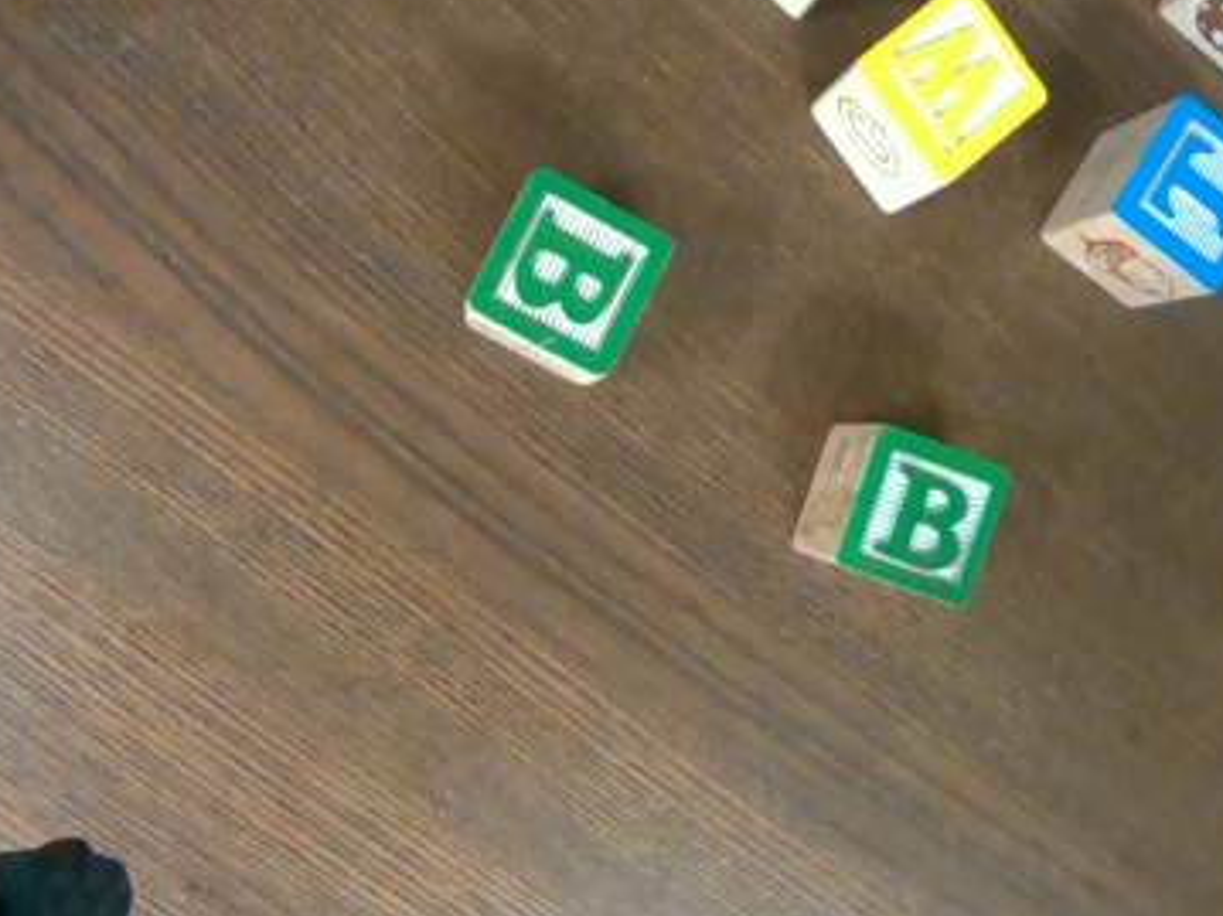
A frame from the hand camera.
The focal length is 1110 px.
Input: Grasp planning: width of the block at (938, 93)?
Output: 39 mm.
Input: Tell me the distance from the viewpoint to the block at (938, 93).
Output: 216 mm.
